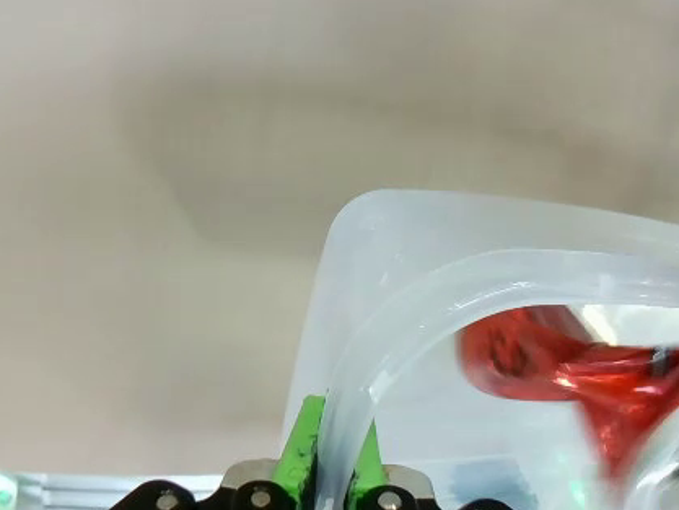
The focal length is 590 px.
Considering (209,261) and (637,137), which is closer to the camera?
(209,261)

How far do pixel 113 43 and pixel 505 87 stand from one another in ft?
0.717

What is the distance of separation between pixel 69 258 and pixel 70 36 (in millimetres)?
119

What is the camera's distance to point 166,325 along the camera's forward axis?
13.12 inches

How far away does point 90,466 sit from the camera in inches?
14.25

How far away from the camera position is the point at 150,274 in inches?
12.48

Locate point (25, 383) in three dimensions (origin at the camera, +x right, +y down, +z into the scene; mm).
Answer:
(-193, 78, 321)

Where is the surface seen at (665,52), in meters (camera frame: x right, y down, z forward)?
(0.229, -0.143, 0.354)

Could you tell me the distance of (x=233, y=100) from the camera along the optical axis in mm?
290

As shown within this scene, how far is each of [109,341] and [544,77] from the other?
0.305 metres

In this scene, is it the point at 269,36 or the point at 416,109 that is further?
the point at 416,109

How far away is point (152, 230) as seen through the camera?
0.306 metres

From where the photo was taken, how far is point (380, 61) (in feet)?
0.997

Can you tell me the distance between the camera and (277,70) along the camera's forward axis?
0.953 ft

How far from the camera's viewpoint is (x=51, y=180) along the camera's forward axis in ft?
0.910

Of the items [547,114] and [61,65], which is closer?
[61,65]

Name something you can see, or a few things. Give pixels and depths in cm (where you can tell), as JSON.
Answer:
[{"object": "bare beige bench", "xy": [103, 134], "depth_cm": 27.7}, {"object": "clear tub", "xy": [543, 224]}, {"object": "crumpled red can", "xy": [600, 390]}]

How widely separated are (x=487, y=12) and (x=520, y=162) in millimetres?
97
